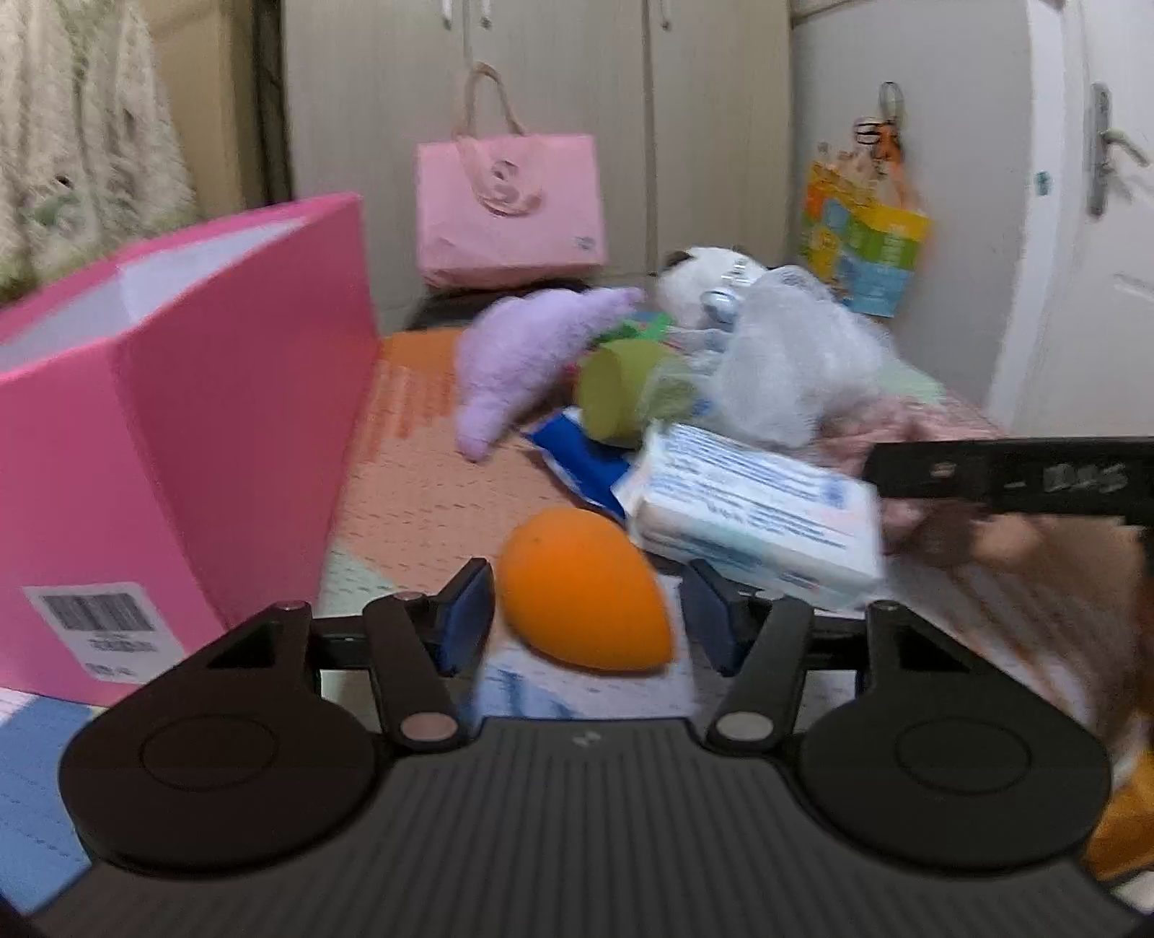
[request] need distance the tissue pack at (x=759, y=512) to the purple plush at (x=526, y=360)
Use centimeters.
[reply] 12.7
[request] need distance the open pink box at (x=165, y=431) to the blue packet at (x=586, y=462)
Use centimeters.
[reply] 14.3
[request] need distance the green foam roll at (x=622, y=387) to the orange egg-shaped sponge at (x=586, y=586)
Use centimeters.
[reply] 7.9
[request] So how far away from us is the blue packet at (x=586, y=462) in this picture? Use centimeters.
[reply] 19.8
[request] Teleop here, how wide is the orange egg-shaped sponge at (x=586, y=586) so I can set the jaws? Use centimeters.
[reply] 4.2
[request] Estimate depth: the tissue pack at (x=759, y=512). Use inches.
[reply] 6.0
